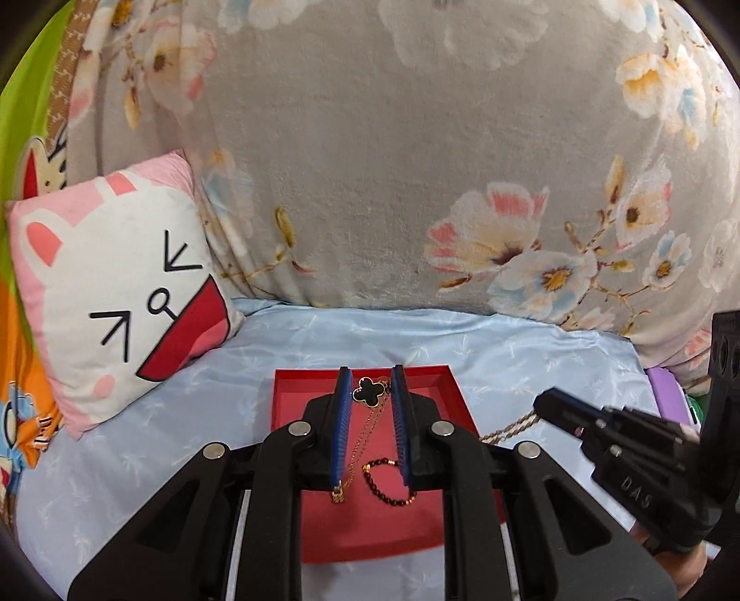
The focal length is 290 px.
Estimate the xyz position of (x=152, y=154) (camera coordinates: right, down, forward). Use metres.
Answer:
(-0.387, -0.259, 0.345)

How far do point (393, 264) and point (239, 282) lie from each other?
28.9 centimetres

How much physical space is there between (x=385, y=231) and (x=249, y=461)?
1.256ft

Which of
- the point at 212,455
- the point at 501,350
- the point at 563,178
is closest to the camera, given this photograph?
the point at 212,455

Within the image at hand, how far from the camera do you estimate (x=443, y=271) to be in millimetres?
459

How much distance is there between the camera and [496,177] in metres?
0.335

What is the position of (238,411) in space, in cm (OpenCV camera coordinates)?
(-17.5, 14.7, 33.0)

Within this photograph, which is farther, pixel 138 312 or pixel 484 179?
pixel 484 179

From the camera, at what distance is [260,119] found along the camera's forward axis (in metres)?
0.300

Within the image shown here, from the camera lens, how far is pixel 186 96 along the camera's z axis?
0.895 ft

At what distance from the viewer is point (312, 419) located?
0.275ft

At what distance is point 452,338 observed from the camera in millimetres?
469

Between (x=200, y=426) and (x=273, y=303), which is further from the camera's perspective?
(x=273, y=303)

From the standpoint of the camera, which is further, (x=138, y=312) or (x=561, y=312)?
(x=561, y=312)

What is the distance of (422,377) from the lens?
1.304 feet

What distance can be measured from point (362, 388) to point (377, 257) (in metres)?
0.340

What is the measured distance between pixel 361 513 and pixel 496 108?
0.499 meters

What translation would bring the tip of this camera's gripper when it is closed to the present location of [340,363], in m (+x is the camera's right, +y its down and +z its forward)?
(-0.043, 0.057, 0.280)

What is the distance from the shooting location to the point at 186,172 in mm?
376

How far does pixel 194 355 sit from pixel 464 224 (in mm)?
445

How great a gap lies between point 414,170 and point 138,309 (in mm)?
404

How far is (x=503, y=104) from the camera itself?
0.261 meters

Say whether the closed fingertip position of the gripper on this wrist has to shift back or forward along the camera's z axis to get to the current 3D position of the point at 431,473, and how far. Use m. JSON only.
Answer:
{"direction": "back", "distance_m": 0.068}

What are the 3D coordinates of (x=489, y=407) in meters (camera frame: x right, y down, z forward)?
(0.182, 0.164, 0.387)

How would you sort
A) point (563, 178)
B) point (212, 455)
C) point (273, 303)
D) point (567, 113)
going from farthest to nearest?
point (273, 303), point (563, 178), point (567, 113), point (212, 455)

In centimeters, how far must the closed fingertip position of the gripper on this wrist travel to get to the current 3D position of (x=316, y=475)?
7.1

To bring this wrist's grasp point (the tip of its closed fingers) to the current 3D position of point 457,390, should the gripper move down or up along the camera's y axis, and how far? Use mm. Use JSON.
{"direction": "down", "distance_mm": 87}
